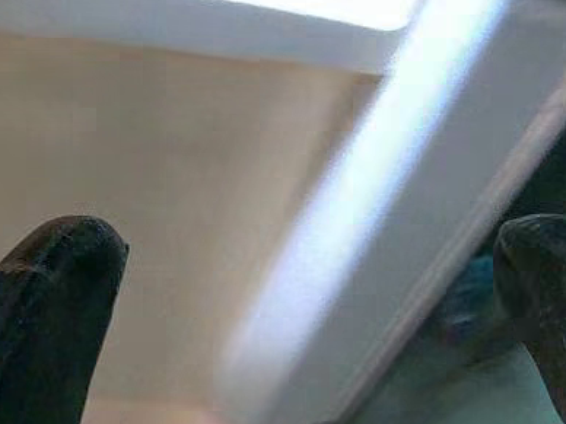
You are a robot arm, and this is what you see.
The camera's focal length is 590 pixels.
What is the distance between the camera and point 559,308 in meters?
From the lens, point 559,308 is about 0.085 m away.
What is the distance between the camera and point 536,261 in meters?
From the lens, point 536,261 is about 0.090 m away.
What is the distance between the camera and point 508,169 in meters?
From the lens, point 508,169 is about 0.450 m away.
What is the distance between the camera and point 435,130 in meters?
From the lens, point 435,130 is about 0.388 m away.
